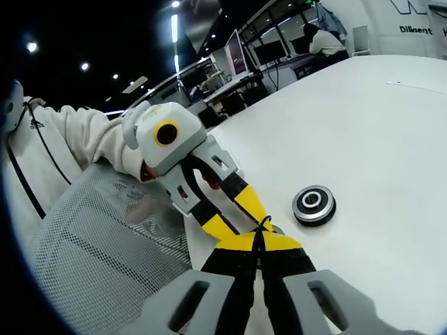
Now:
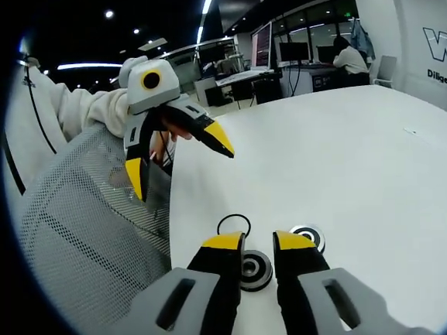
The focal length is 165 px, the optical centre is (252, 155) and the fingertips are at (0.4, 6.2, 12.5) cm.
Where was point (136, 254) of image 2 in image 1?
[162, 267]
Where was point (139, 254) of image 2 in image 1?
[164, 267]
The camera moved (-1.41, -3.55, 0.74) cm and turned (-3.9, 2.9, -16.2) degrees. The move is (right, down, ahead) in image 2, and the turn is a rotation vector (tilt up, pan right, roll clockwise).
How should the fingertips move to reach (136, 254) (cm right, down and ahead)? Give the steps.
Same point in image 1: (162, 267)
Lens distortion: too large to triangulate
Estimated depth ≈ 13.9 cm
Right of the camera ≈ -14.5 cm
Down from the camera ≈ 12.5 cm
Offset = (right, down, depth) − fingertips = (-14.5, 12.5, 13.9) − (0.4, 6.2, 12.5) = (-14.9, 6.3, 1.4) cm
If I closed now, would that point be between the fingertips? no
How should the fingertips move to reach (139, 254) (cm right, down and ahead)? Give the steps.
Same point in image 1: (164, 267)
Lens distortion: too large to triangulate
Estimated depth ≈ 14.3 cm
Right of the camera ≈ -14.3 cm
Down from the camera ≈ 12.7 cm
Offset = (right, down, depth) − fingertips = (-14.3, 12.7, 14.3) − (0.4, 6.2, 12.5) = (-14.7, 6.5, 1.8) cm
If I closed now, would that point be between the fingertips? no
